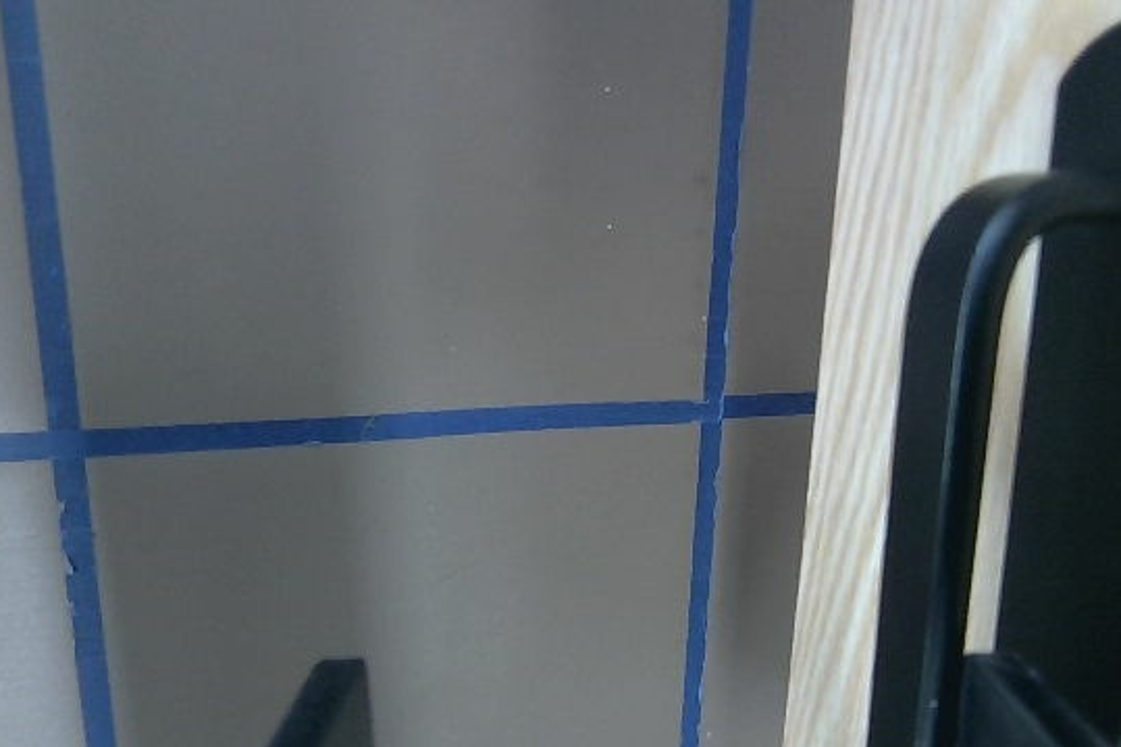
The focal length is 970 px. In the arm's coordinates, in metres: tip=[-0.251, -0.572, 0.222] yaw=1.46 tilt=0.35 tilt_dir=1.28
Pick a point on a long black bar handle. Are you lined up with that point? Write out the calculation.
Long black bar handle: at (930, 573)
Where the gripper would land: (432, 404)
Error right in the picture ≈ 0.028 m
Error up in the picture ≈ 0.026 m (measured parallel to the ground, though from here the point appears below the landing spot)
Picture right, in the arm's axes = (cos(yaw), sin(yaw)) = (cos(1.46), sin(1.46)) = (0.111, 0.994)
Picture up, in the arm's axes = (-sin(yaw), cos(yaw)) = (-0.994, 0.111)
Move = error right * picture right + error up * picture up = 0.028 * (0.111, 0.994) + 0.026 * (-0.994, 0.111) = (-0.023, 0.031) m
New position = tip + move = (-0.251, -0.572) + (-0.023, 0.031) = (-0.274, -0.541) m
Length of the move = sqrt((-0.023)^2 + 0.031^2) = 0.039 m
Lined up (within 0.02 m)? 0.039 >= 0.02, so no
